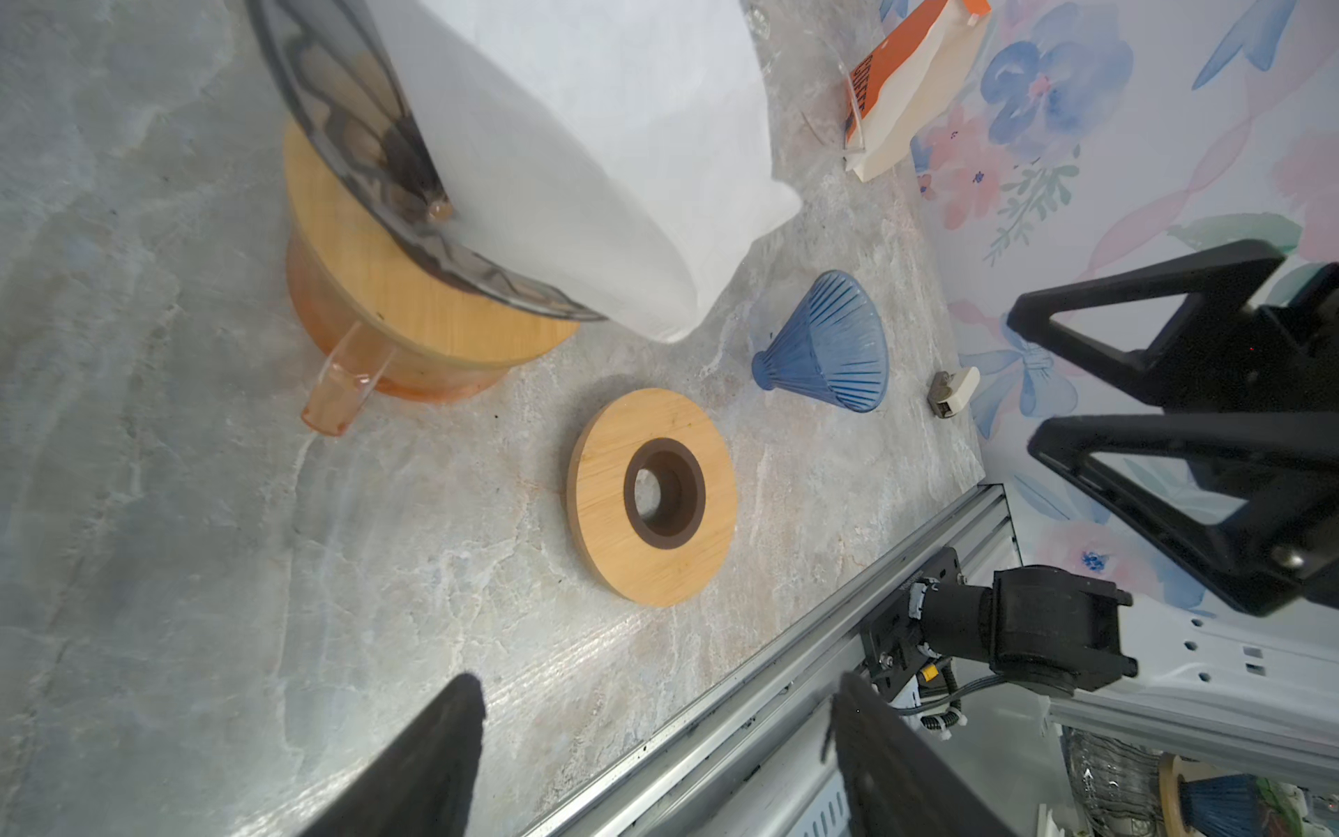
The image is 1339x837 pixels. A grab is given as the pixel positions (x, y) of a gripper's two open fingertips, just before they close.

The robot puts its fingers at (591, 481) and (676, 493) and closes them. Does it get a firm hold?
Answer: No

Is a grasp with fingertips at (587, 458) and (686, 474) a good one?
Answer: No

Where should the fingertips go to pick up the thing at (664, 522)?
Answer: [[646, 497], [655, 620]]

